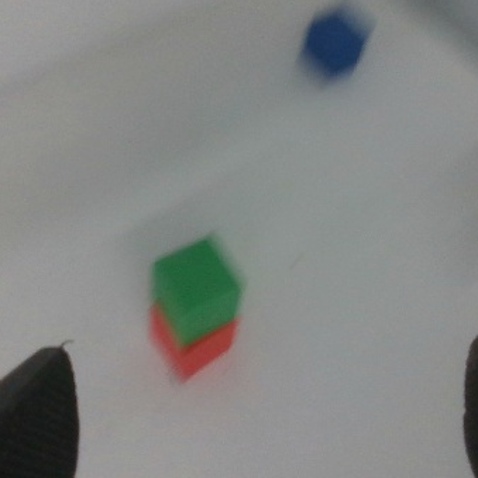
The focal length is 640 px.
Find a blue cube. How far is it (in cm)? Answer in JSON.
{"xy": [336, 35], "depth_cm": 69.9}
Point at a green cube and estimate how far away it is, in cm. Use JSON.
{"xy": [195, 281], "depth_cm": 44.8}
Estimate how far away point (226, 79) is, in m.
0.74
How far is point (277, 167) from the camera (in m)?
0.67
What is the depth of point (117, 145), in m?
0.67
